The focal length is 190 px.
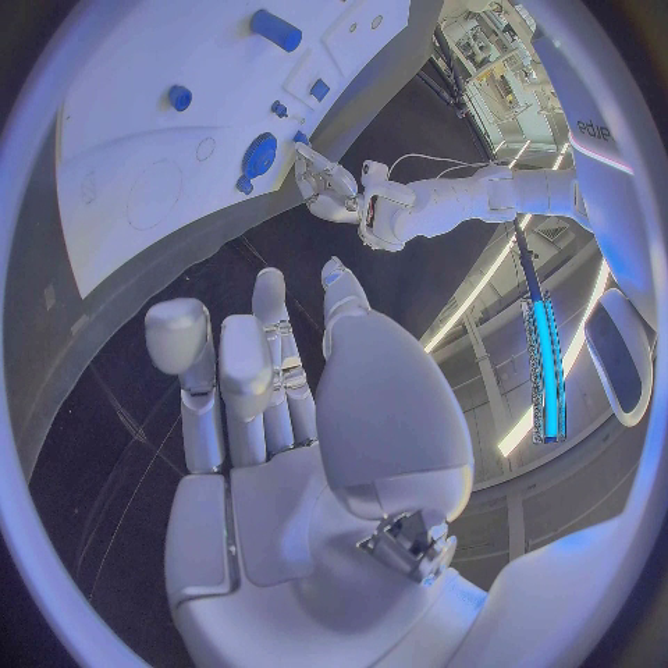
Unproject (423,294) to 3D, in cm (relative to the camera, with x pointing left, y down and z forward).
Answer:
(-66.8, -22.0, 120.0)

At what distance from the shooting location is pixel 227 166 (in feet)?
0.588

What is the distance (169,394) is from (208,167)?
0.684 m

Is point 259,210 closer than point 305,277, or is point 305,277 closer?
point 259,210

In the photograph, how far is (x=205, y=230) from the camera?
0.251m

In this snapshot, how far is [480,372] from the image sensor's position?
1.986 metres

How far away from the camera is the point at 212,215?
0.242m

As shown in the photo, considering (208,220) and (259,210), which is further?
(259,210)

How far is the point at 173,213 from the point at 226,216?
14.4 cm

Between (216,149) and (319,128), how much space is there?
257mm

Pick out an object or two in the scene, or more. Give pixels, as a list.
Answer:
- board (153, 169)

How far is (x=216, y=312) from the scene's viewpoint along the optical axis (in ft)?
2.054

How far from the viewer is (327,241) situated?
1.004 m

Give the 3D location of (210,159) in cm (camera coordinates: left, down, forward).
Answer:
(12.7, -15.2, 14.6)

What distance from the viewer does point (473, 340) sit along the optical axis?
2.063 meters

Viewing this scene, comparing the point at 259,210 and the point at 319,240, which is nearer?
the point at 259,210

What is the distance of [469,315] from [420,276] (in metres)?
1.729

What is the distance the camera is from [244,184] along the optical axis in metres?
0.223
